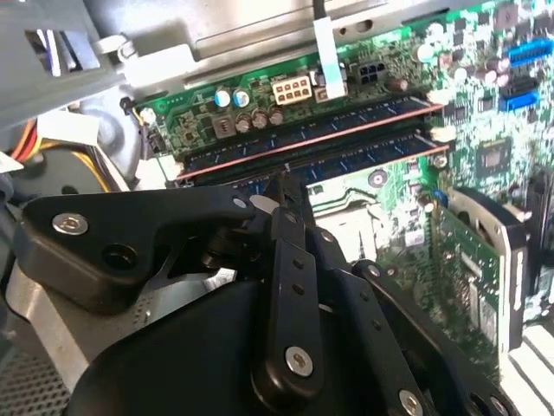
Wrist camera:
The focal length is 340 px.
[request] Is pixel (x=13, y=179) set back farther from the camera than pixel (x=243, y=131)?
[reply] Yes.
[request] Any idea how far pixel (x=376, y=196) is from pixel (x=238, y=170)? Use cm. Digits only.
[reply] 8.9
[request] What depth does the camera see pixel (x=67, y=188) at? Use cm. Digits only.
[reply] 21.4
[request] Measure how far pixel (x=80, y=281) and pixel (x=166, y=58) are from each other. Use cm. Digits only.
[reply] 14.9
